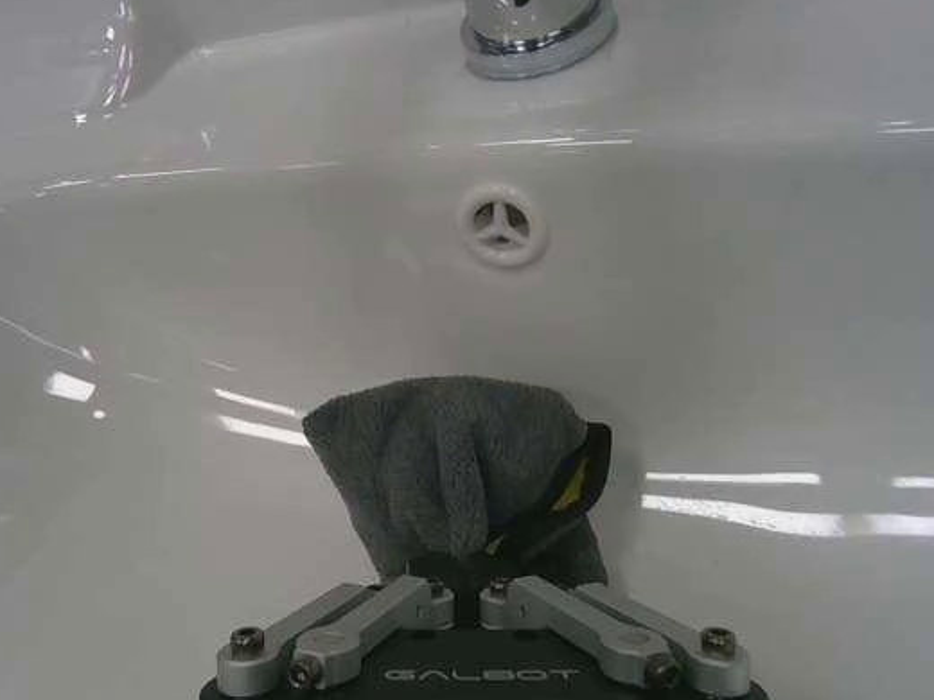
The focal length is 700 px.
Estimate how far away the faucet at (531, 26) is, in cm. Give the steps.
Actual size ≈ 5.0 cm
Edge pixels: (460, 26), (616, 26)
Size in the image = 616 − 460 = 156 px
Distance = focal length × actual size ÷ size in the image = 700 × 5.0 ÷ 156 = 22.4 cm
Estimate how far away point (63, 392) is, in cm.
32.4
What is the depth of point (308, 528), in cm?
27.4
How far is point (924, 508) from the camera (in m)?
0.195
